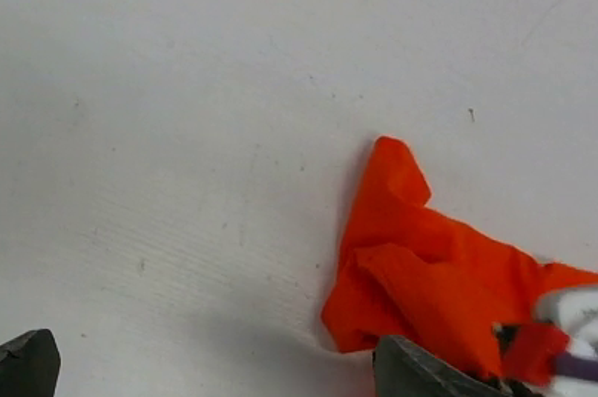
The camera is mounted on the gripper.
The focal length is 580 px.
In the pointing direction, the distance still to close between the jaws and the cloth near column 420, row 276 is 14 cm.
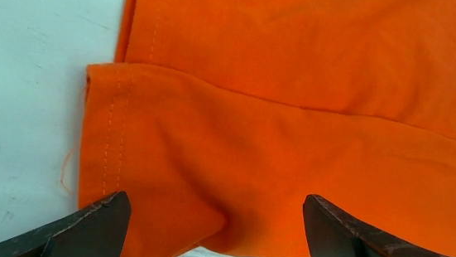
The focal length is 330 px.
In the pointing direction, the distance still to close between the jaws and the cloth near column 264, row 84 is 7 cm.
